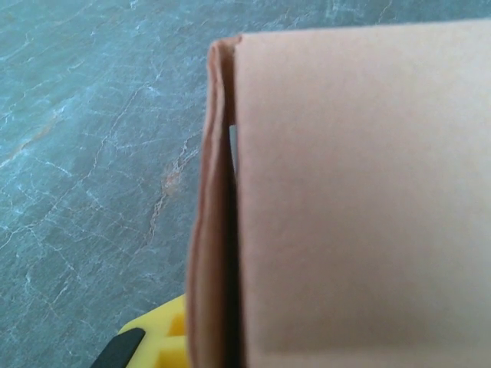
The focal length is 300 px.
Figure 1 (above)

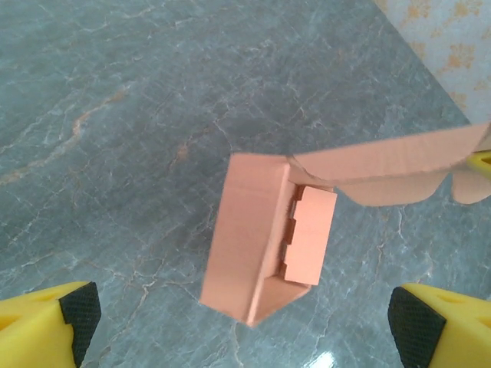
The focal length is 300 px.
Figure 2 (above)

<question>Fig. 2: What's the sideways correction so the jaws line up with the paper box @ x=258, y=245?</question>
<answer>right: 0.7 cm</answer>
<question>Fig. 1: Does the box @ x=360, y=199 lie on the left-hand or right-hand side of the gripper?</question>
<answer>right</answer>
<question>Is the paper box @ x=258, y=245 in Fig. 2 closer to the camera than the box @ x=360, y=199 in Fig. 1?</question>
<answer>no</answer>
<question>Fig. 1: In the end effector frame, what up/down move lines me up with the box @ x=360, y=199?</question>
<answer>up: 4.1 cm</answer>
